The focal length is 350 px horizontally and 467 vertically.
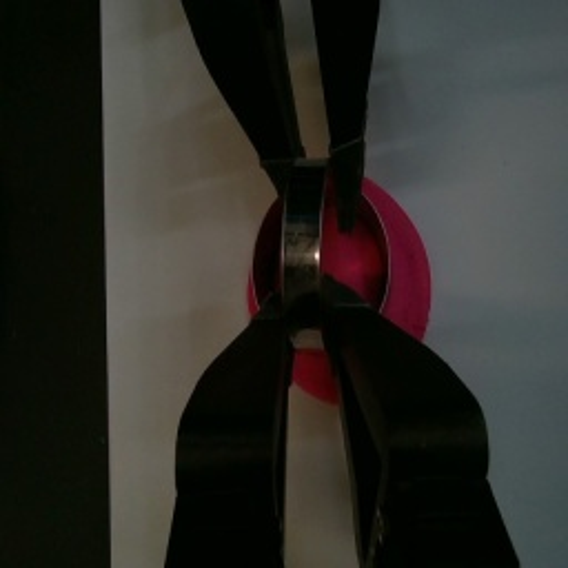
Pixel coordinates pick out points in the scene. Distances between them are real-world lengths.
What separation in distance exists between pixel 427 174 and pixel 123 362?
15.6 centimetres

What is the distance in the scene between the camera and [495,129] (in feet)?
0.469

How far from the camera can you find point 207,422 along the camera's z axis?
7.4cm

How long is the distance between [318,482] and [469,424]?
0.095 meters

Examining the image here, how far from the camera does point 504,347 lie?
14.0 cm

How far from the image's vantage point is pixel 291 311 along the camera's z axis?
4.24 inches

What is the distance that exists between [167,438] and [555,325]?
172 mm

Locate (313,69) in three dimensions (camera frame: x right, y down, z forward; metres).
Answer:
(0.014, -0.073, 0.157)

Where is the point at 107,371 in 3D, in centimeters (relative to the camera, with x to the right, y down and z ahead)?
(-8.8, 3.3, 17.2)

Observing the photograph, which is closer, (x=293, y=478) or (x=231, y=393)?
(x=231, y=393)

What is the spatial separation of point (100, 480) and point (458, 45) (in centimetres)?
22.4

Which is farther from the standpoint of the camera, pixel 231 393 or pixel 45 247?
pixel 45 247

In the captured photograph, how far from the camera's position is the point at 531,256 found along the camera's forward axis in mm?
140

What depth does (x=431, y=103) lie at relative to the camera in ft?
0.484

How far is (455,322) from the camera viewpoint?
143 mm

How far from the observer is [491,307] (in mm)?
141

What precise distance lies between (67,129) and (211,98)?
79mm

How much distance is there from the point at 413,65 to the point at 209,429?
14.1 cm

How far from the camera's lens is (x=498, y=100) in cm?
14.3

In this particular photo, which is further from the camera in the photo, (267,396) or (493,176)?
(493,176)

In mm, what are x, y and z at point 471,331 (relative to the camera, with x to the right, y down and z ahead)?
(77, 15, 142)
